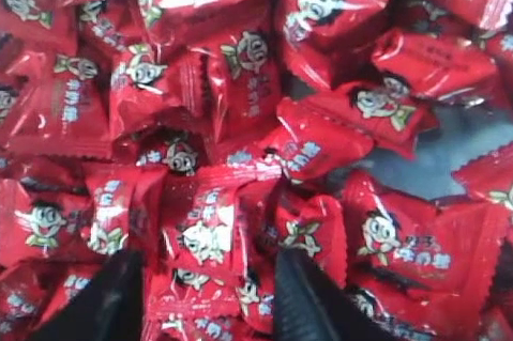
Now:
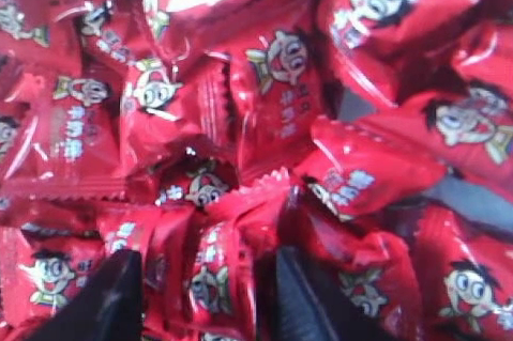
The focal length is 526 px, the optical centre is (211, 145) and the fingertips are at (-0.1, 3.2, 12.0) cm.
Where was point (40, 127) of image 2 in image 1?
[41, 95]
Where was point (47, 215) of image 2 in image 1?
[43, 170]
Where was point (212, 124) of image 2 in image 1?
[191, 99]
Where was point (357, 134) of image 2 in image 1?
[310, 113]
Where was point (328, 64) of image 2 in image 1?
[282, 57]
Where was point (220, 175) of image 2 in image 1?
[191, 144]
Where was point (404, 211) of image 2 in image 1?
[334, 172]
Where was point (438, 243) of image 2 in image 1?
[358, 197]
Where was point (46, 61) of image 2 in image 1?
[47, 41]
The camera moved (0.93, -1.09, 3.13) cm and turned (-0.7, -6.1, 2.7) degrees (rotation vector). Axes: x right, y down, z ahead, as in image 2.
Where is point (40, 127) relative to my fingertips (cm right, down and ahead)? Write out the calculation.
In image 1: (41, 95)
Lens distortion: small
Without the rotation = (41, 95) rotated by (0.7, 6.1, -2.7) degrees = (99, 97)
Parallax in x = 99 - 40 = 59 px
Pixels from centre = 99 - 211 = -112 px
Depth = (focal length · move right - pixels from centre · move ahead) / parallax = (526 · 0.93 - (-112) · 3.13) / 59 = (489.18 - (-350.56)) / 59 = 839.74 / 59 = 14.2 cm
Right of the camera = (x - centre x) · depth / focal length = (40 - 211) · 14.2 / 526 = -4.6 cm
Down from the camera = (y - centre y) · depth / focal length = (127 - 145) · 14.2 / 526 = -0.5 cm
From the fingertips = (right, down, depth) - fingertips = (-4.6, -0.5, 14.2) - (-0.1, 3.2, 12.0) = (-4.5, -3.7, 2.2) cm
Would closing now pinch that exact spot? no
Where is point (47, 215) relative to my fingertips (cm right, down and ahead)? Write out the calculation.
In image 1: (43, 170)
Lens distortion: small
Without the rotation = (43, 170) rotated by (0.7, 6.1, -2.7) degrees = (104, 169)
Parallax in x = 104 - 47 = 57 px
Pixels from centre = 104 - 211 = -107 px
Depth = (focal length · move right - pixels from centre · move ahead) / parallax = (526 · 0.93 - (-107) · 3.13) / 57 = (489.18 - (-334.91)) / 57 = 824.09 / 57 = 14.5 cm
Right of the camera = (x - centre x) · depth / focal length = (47 - 211) · 14.5 / 526 = -4.5 cm
Down from the camera = (y - centre y) · depth / focal length = (215 - 145) · 14.5 / 526 = 1.9 cm
From the fingertips = (right, down, depth) - fingertips = (-4.5, 1.9, 14.5) - (-0.1, 3.2, 12.0) = (-4.4, -1.3, 2.5) cm
Would closing now pinch that exact spot? no
